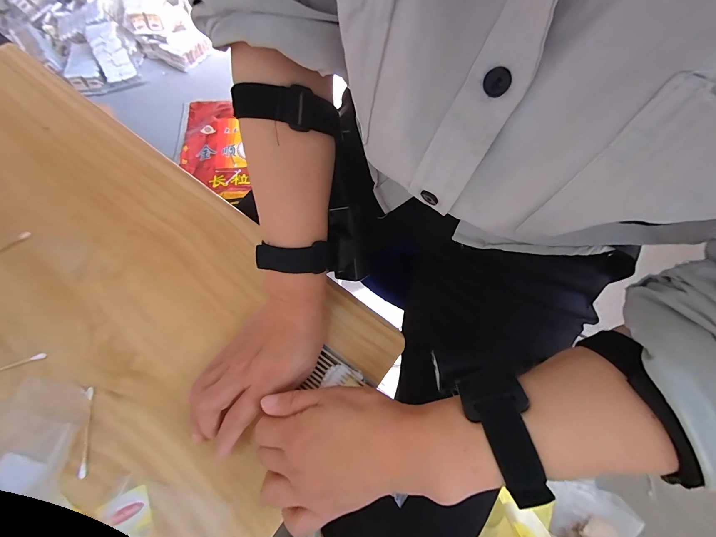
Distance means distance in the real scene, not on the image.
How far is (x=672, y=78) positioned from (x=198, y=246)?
37.1 centimetres

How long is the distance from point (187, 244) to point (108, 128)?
0.835 feet

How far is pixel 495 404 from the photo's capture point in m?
0.175

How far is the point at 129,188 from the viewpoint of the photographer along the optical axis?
39.0 cm

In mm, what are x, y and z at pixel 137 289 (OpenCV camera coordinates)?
(-237, 23, 326)

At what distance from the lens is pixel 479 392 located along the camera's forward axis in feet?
0.610

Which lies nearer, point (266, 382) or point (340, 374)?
point (266, 382)

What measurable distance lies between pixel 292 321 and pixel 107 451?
0.633 ft

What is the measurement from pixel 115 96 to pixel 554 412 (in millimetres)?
1650

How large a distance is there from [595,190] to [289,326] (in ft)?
0.728

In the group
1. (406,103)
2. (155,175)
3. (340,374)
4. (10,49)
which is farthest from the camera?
(10,49)

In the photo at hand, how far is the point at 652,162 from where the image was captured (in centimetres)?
11.0

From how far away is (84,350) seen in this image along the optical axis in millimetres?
297

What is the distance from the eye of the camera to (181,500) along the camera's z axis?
9.65 inches

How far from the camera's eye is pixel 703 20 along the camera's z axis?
9.1 cm

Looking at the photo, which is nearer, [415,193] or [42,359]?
[415,193]

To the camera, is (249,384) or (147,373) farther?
(147,373)

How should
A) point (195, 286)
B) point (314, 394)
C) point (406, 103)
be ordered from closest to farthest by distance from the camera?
point (406, 103), point (314, 394), point (195, 286)

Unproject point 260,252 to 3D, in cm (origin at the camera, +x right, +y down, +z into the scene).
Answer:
(-8.1, -1.3, 25.2)

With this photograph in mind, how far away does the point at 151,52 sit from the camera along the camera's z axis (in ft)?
4.182

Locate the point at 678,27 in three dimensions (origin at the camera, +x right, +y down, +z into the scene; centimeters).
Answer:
(10.1, -7.6, 9.6)

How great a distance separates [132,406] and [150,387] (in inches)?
0.78

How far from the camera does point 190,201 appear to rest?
36.9 centimetres
